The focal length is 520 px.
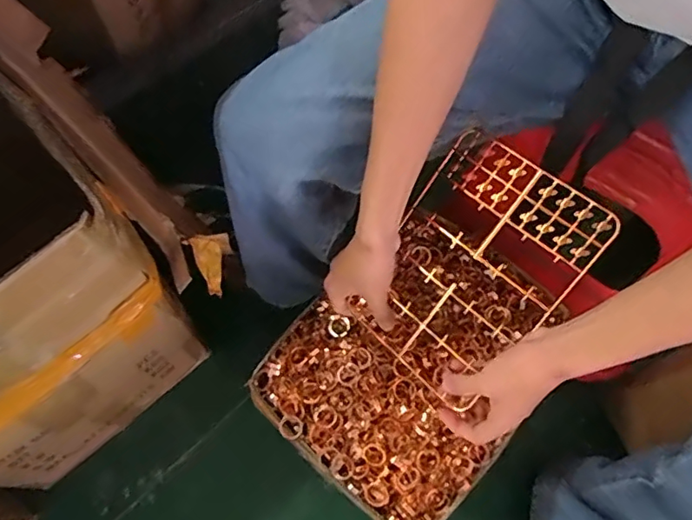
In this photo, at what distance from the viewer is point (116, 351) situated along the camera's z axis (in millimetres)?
631

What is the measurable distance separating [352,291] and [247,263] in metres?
0.23

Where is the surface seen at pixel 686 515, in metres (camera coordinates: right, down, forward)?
(0.326, 0.244, 0.514)

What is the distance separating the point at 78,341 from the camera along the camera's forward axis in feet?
1.85

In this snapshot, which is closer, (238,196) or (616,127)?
(616,127)

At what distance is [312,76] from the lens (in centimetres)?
46.8

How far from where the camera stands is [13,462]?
0.63 metres

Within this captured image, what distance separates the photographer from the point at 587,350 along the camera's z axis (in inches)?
16.58

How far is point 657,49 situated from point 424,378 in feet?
1.29

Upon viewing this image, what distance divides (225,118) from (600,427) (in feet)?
2.62

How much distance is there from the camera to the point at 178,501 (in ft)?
2.61

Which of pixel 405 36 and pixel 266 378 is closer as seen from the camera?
pixel 405 36

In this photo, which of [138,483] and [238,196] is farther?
[138,483]

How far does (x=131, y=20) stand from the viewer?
100.3 cm

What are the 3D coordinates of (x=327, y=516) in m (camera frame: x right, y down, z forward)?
(-0.029, 0.392, 0.797)

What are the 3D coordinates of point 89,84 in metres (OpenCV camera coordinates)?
(-0.457, -0.312, 0.913)

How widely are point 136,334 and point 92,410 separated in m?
0.15

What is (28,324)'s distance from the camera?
50.3 centimetres

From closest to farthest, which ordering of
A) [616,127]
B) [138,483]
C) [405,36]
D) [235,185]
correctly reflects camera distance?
[405,36] → [616,127] → [235,185] → [138,483]

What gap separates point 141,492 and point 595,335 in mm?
699

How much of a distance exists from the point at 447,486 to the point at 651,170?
0.45 meters

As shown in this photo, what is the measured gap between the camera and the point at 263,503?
0.81 meters

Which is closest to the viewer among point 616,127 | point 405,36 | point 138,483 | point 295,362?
point 405,36
